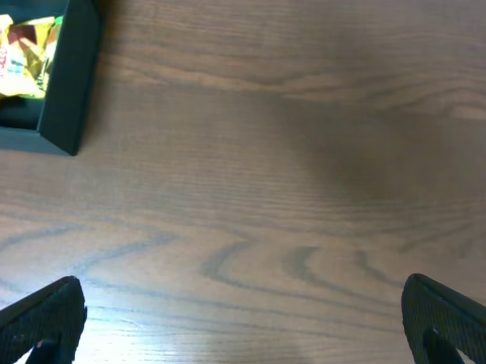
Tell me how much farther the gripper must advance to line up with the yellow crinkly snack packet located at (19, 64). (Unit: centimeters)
~29.2 cm
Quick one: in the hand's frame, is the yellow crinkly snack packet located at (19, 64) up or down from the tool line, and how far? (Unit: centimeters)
up: 4.0 cm
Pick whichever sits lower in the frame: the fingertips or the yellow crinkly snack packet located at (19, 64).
the fingertips
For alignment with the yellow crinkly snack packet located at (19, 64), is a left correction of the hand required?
yes
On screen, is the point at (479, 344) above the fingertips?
no
